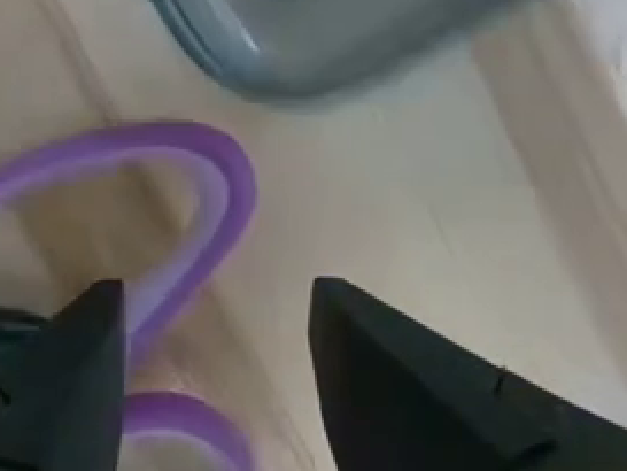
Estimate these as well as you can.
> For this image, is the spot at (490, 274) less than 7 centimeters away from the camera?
Nope.
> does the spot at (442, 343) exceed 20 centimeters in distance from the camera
Nope.
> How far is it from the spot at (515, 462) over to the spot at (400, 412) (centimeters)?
Close to 1.9 centimeters.
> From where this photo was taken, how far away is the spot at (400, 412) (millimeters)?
The depth is 83 millimeters.
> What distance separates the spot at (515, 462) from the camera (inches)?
Roughly 2.6 inches from the viewpoint.
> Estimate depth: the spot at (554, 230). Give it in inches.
Maybe 5.4 inches.
